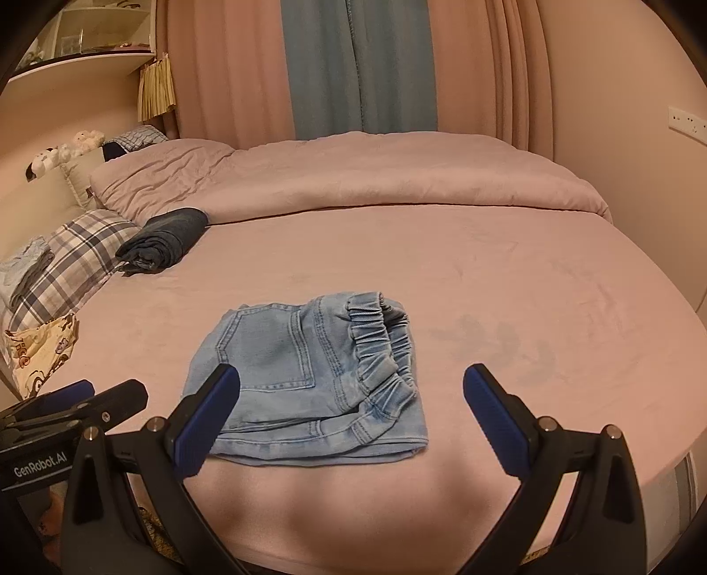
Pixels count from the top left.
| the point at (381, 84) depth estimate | 102.0 centimetres |
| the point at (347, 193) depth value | 61.9 centimetres |
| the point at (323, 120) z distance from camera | 115.7 centimetres |
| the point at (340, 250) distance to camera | 48.1 centimetres |
